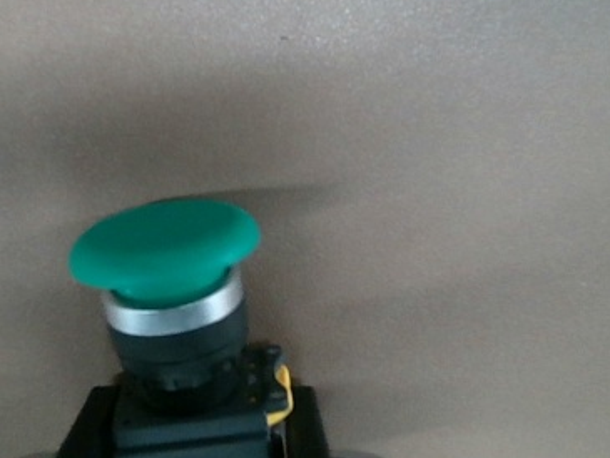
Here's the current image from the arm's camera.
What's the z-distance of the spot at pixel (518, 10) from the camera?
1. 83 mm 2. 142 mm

2. 142 mm

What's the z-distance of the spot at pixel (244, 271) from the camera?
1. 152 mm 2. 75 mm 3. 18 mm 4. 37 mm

1. 152 mm

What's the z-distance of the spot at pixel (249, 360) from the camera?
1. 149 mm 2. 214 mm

1. 149 mm

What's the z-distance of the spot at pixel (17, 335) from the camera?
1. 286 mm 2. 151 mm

2. 151 mm

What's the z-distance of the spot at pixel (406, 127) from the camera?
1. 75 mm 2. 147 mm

2. 147 mm

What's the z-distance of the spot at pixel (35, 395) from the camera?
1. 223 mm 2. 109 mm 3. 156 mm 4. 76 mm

3. 156 mm

